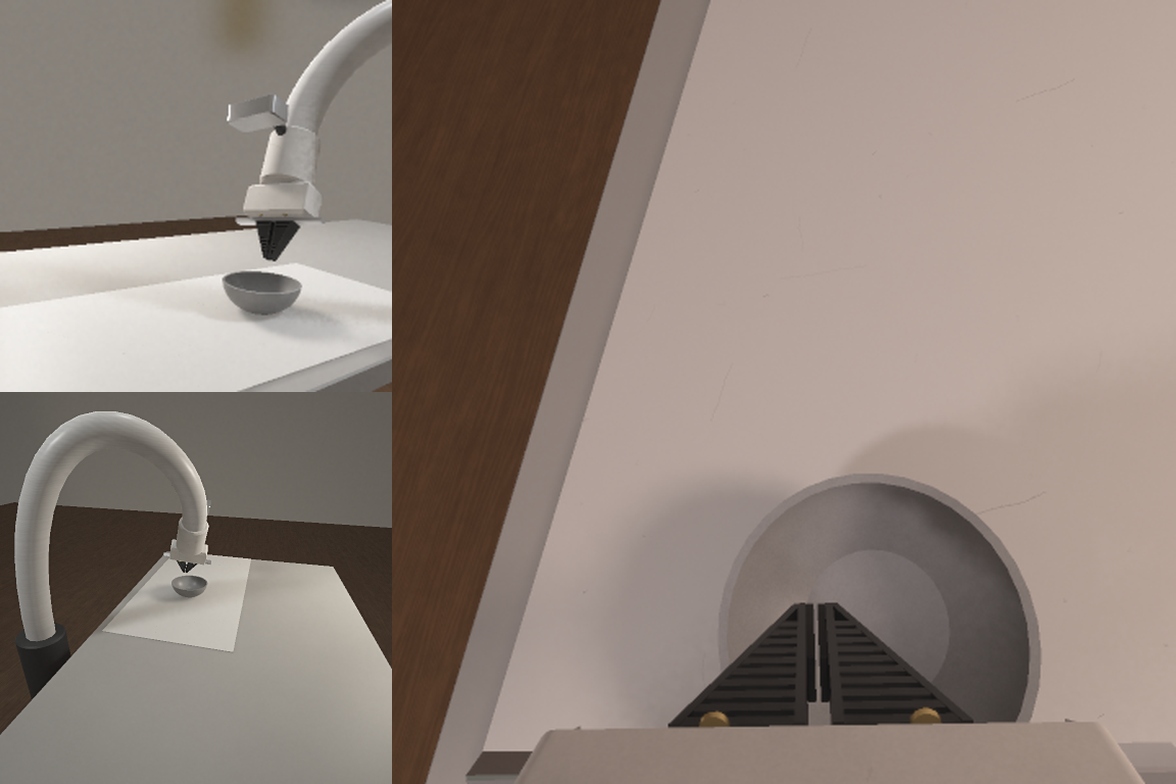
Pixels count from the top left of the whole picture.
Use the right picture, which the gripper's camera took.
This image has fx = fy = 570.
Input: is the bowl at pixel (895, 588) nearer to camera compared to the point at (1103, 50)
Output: Yes.
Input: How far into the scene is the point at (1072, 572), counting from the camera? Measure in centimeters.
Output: 19.2
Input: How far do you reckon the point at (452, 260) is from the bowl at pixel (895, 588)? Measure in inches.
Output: 55.8
